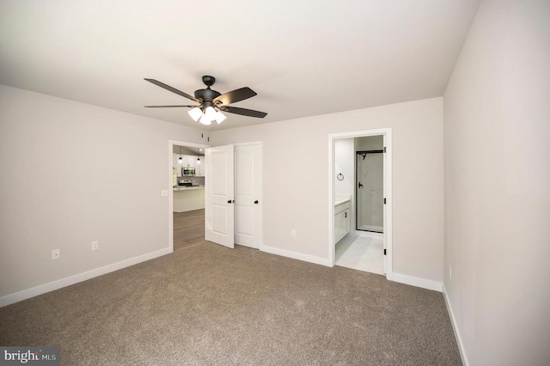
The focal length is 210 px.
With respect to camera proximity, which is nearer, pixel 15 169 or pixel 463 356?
pixel 463 356

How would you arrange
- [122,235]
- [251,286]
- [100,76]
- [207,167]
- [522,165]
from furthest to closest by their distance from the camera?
[207,167] → [122,235] → [251,286] → [100,76] → [522,165]

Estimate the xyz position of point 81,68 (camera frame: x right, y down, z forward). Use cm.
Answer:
(-186, -110, 206)

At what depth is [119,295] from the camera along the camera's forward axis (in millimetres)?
2641

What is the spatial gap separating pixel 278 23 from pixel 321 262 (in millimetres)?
3334

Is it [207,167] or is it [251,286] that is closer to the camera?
[251,286]

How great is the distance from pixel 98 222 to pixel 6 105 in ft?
5.63

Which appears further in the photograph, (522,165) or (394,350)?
(394,350)

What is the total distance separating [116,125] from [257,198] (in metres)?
2.67

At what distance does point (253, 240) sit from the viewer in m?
4.45

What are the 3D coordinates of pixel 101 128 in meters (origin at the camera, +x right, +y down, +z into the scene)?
(-2.61, -0.82, 3.24)

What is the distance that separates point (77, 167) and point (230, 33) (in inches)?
118

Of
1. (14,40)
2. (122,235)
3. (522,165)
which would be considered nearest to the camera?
(522,165)

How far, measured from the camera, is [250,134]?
4398mm

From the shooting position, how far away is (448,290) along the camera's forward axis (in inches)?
93.7

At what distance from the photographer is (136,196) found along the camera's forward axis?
366 cm

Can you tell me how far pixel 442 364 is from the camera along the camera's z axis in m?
1.64

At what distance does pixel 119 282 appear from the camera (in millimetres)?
2990

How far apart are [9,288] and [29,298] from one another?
9.3 inches

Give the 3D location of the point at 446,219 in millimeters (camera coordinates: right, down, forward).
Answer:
(2031, 433, 2541)

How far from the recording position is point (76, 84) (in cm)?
243

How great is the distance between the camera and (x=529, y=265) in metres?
0.80

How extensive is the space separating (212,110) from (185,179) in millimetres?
7738
